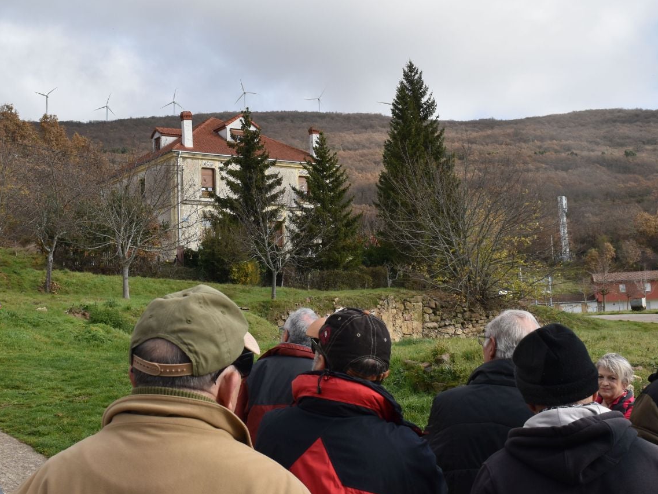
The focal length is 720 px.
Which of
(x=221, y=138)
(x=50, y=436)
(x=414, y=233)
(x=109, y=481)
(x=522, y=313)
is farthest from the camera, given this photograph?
(x=221, y=138)

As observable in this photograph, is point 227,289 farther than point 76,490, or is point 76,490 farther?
point 227,289

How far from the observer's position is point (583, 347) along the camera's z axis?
259cm

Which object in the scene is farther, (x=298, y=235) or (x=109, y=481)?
(x=298, y=235)

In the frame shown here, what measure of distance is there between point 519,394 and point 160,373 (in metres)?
2.01

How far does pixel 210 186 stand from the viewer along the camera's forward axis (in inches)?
1885

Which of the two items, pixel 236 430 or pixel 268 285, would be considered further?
pixel 268 285

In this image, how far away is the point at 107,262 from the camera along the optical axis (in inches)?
1456

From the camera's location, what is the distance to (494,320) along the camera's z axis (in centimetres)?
380

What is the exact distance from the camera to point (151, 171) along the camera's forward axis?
4289 cm

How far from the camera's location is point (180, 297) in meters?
1.88

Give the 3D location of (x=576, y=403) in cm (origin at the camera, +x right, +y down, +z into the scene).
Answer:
(84, 53, 259)

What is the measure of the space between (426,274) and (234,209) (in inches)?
633

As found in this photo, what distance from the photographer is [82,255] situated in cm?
3679

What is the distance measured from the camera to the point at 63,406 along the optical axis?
9.39m

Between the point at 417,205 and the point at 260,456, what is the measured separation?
83.0ft

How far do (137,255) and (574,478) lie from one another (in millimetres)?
36909

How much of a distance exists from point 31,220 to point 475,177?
62.8 ft

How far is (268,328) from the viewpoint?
80.7 ft

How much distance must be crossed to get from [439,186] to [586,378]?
77.8 ft

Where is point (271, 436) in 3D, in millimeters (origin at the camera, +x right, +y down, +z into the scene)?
(-219, 709, 2717)

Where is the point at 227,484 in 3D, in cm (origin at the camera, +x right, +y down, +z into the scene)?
(-22, 52, 158)

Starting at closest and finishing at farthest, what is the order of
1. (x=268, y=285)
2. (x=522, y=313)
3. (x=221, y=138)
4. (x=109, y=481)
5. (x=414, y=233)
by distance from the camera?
(x=109, y=481), (x=522, y=313), (x=414, y=233), (x=268, y=285), (x=221, y=138)
